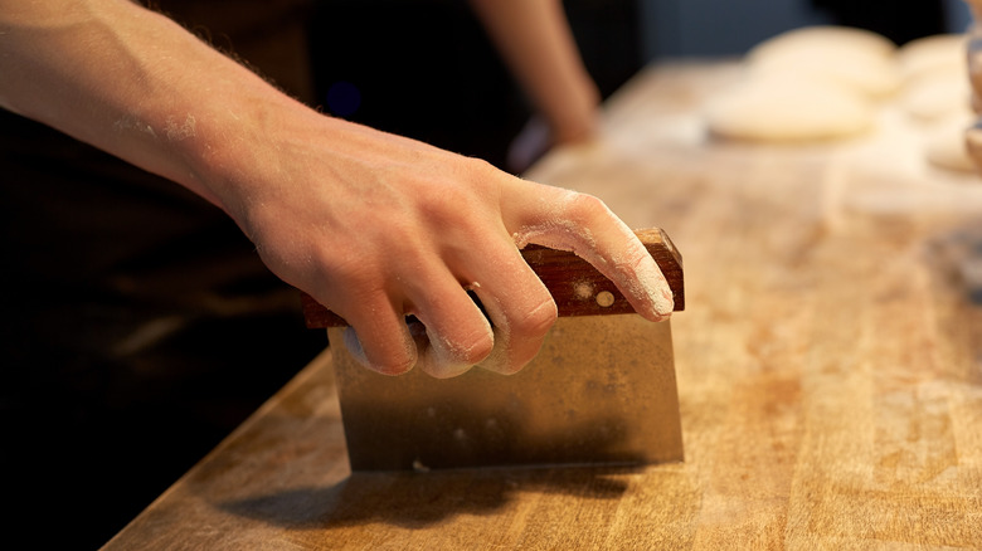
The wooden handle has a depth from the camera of 0.621 m.
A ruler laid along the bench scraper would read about 0.151 m.
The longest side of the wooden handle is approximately 0.160 m.
